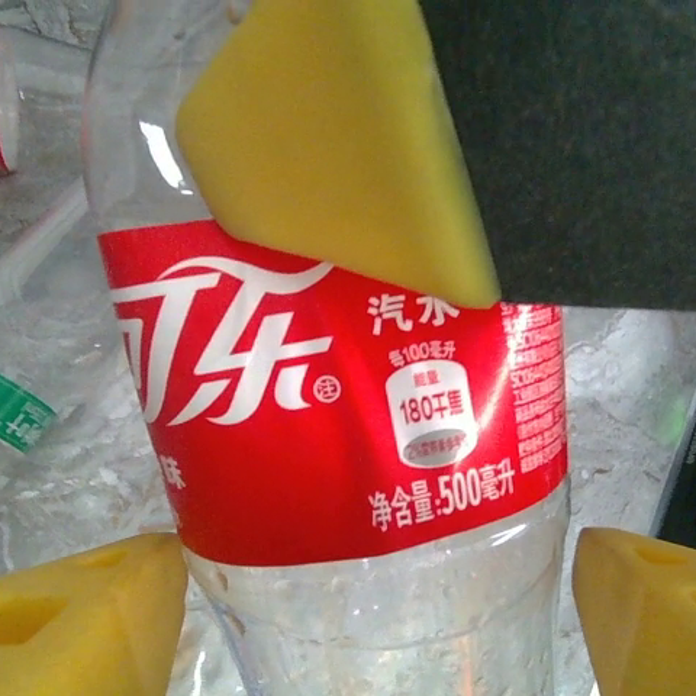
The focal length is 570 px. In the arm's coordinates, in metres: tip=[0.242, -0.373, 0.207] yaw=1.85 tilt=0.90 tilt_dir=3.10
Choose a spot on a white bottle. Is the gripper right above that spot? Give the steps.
White bottle: at (41, 347)
Spot straight below the gripper: (377, 562)
Offset right in the image ≈ -0.093 m
Offset up in the image ≈ 0.096 m
Image right, in the arm's axes = (cos(yaw), sin(yaw)) = (cos(1.85), sin(1.85)) = (-0.276, 0.961)
Image up, in the arm's axes = (-sin(yaw), cos(yaw)) = (-0.961, -0.276)
Move = offset right · image right + offset up · image up = -0.093 · (-0.276, 0.961) + 0.096 · (-0.961, -0.276) = (-0.067, -0.116) m
New position = tip + move = (0.242, -0.373) + (-0.067, -0.116) = (0.175, -0.489) m
Distance to move = √((-0.067)² + (-0.116)²) = 0.134 m
Lined up (within 0.02 m)? 0.134 ≥ 0.02, so no
